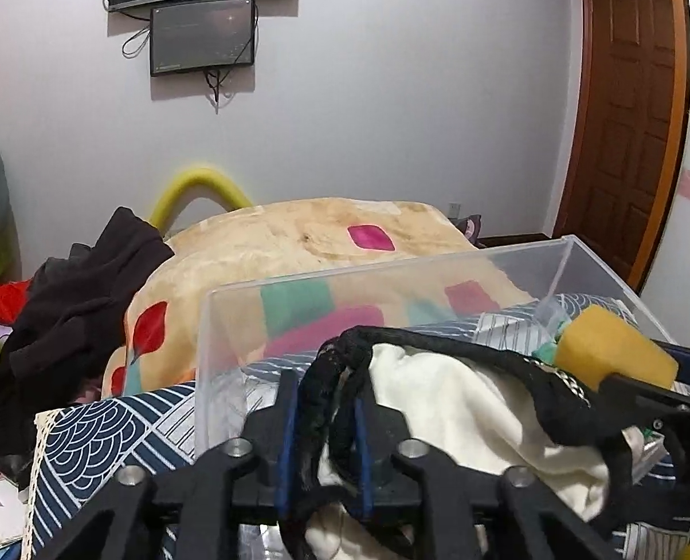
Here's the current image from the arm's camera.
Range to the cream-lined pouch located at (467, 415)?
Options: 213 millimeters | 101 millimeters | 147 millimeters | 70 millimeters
101 millimeters
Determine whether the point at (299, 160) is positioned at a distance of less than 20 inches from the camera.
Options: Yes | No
No
